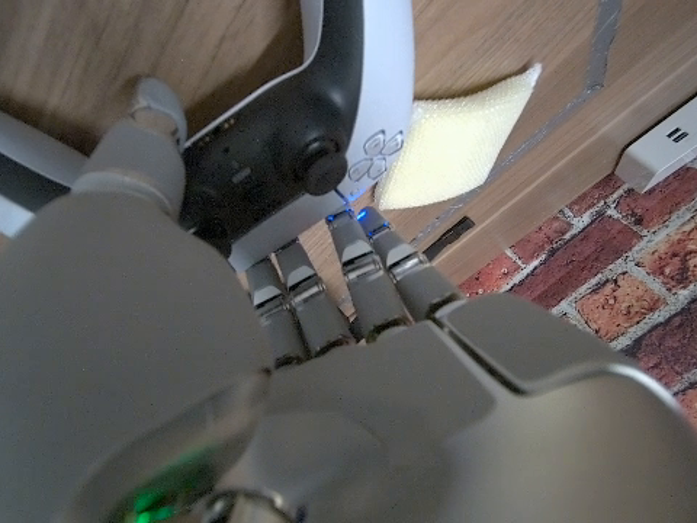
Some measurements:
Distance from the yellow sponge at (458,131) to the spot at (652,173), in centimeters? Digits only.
39.1

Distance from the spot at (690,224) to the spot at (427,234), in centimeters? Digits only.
38.8

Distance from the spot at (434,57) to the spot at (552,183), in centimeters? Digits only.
32.3

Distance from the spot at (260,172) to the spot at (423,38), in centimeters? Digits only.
11.8

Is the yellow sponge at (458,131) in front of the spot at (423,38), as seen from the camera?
No

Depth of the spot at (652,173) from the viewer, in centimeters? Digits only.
45.3

